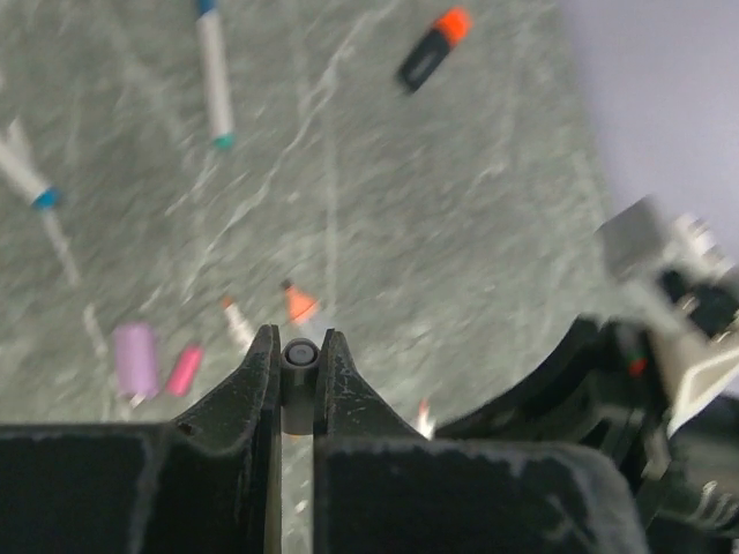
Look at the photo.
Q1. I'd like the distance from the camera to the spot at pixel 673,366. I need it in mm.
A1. 189mm

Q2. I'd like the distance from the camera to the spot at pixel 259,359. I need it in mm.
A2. 111mm

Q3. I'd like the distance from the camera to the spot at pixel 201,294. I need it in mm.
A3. 325mm

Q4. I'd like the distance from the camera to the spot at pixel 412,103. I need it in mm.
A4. 458mm

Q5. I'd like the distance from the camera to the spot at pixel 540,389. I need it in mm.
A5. 239mm

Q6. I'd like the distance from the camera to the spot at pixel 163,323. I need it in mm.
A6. 308mm

